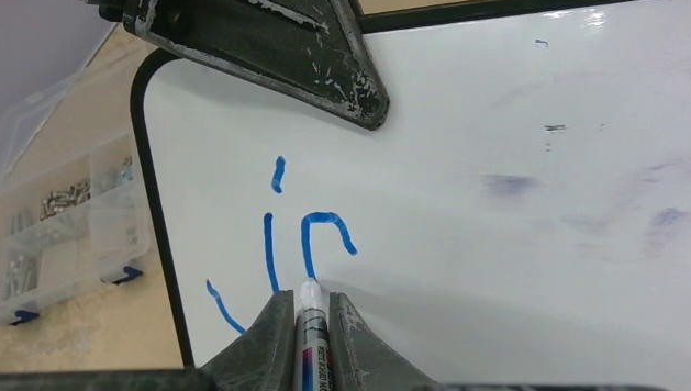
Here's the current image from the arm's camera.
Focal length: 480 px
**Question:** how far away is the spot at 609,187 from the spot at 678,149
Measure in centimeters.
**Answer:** Around 2.1 centimetres

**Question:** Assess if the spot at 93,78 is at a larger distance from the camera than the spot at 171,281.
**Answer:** Yes

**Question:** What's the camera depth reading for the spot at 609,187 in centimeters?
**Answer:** Around 15.2 centimetres

